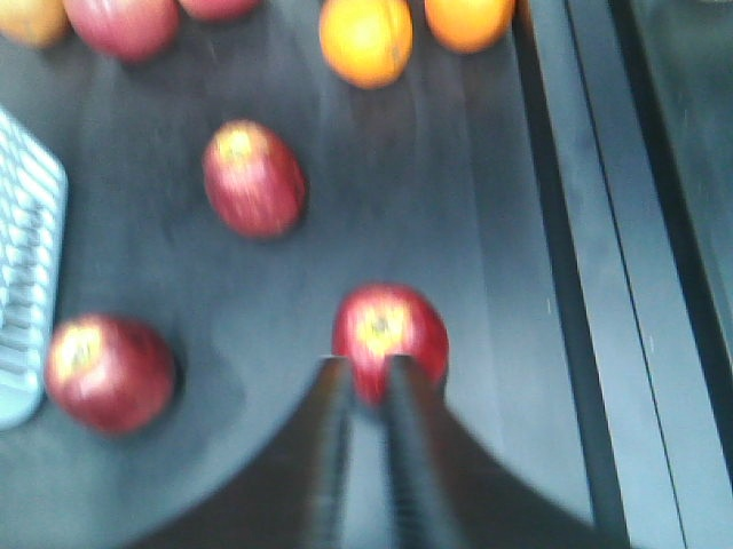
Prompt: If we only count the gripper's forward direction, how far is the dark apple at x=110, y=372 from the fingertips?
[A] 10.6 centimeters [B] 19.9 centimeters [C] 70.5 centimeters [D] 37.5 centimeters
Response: B

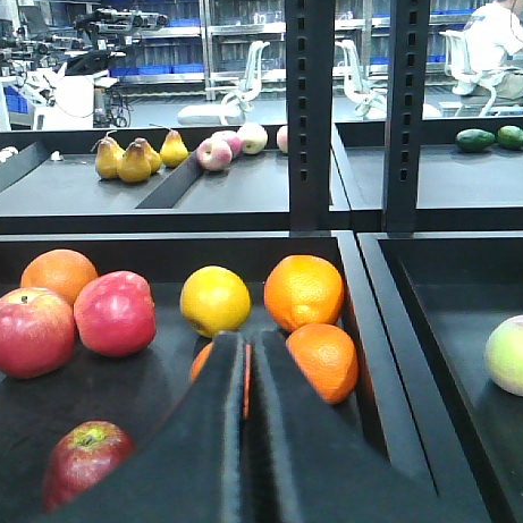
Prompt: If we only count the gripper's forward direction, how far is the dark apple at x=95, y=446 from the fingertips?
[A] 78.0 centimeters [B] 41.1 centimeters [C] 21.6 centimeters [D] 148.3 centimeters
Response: C

